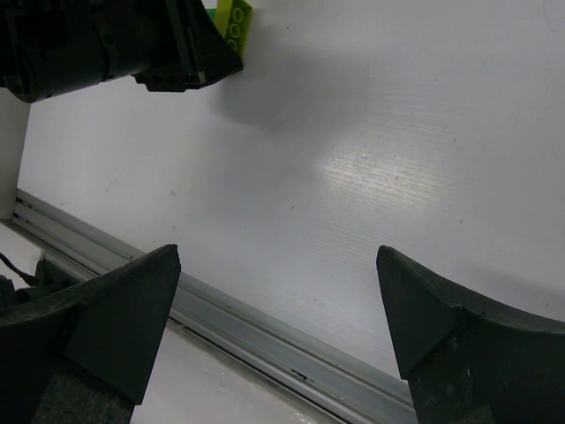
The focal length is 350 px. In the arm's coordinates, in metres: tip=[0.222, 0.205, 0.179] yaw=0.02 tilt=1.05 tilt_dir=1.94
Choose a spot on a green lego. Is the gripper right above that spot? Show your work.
Green lego: pixel (232, 19)
Spot straight below the gripper: (385, 246)
Error right in the picture ≈ -0.139 m
Error up in the picture ≈ 0.228 m
Picture right, in the arm's axes = (cos(yaw), sin(yaw)) = (cos(0.02), sin(0.02)) = (1.000, 0.020)
Picture up, in the arm's axes = (-sin(yaw), cos(yaw)) = (-0.020, 1.000)
Move = error right * picture right + error up * picture up = -0.139 * (1.000, 0.020) + 0.228 * (-0.020, 1.000) = (-0.144, 0.225) m
Goal = tip + move = (0.222, 0.205) + (-0.144, 0.225) = (0.078, 0.430) m
Distance to move = sqrt((-0.144)^2 + 0.225^2) = 0.267 m
Lined up (within 0.02 m)? 0.267 >= 0.02, so no
